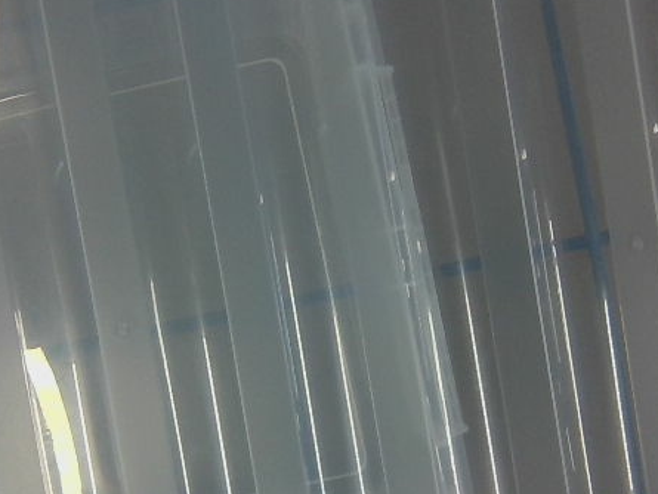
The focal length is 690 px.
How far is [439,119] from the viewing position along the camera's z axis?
0.50 m

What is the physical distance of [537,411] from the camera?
50.0 cm

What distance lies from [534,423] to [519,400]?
0.02 m

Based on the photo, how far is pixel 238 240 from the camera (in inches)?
13.42

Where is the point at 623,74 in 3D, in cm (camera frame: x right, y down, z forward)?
(21.1, -12.4, 49.9)

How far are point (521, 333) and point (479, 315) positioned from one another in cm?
3.3

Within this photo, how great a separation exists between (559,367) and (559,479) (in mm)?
84

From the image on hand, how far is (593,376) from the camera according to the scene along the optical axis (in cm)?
50.0

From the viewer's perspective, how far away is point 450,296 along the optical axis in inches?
19.66

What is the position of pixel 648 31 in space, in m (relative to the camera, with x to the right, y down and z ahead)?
(0.229, -0.154, 0.499)

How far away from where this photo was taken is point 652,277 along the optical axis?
0.50 m

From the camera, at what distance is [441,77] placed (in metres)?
0.50

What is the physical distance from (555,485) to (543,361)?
9.3cm

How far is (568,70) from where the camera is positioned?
49.8 cm

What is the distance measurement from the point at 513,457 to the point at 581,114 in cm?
25.5

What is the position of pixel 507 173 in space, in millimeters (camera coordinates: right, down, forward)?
(129, -53, 499)

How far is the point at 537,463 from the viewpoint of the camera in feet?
1.64

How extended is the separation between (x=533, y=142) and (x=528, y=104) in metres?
0.03
